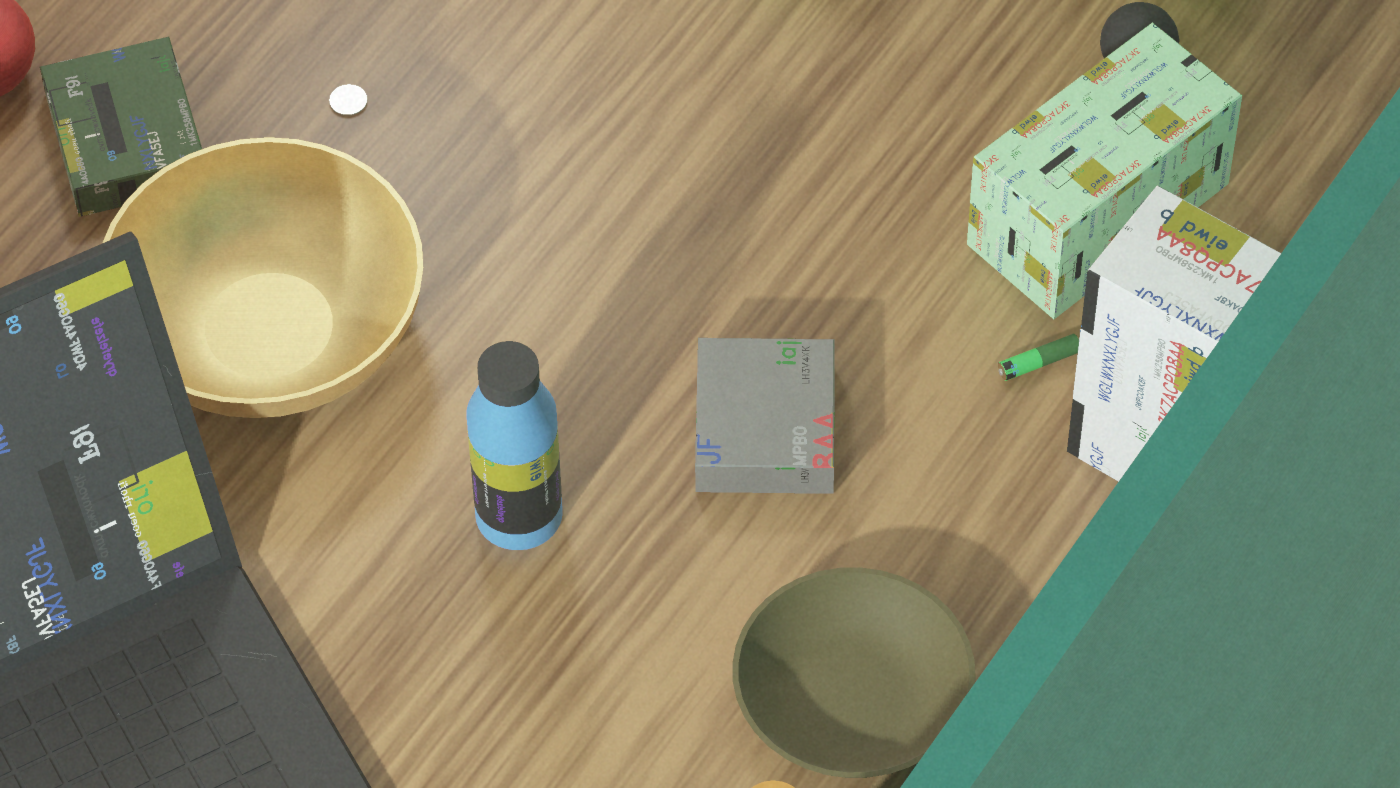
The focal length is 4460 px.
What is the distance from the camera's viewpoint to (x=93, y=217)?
2.39 m

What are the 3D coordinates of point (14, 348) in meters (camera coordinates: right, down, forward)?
(-0.327, -0.022, 2.126)

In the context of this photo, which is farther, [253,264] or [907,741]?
[253,264]

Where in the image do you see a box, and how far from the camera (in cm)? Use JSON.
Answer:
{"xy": [1099, 164], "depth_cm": 230.4}

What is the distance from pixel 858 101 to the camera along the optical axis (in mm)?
2427

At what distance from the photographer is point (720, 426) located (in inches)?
89.73

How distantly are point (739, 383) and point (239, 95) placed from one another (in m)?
0.34

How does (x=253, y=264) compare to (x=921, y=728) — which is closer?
(x=921, y=728)

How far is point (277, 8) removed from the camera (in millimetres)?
2466

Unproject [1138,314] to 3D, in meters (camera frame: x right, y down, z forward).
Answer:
(0.213, -0.039, 2.165)

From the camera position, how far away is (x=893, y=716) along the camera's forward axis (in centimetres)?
220.9

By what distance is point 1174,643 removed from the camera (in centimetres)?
171.3

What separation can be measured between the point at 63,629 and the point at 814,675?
37.4 centimetres

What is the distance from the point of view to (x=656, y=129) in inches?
95.17

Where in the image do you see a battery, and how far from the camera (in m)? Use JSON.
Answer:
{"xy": [1039, 357], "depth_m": 2.321}

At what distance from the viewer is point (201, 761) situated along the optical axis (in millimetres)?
2188

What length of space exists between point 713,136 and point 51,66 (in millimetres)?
360

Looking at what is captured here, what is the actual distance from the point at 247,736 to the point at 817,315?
1.263 ft
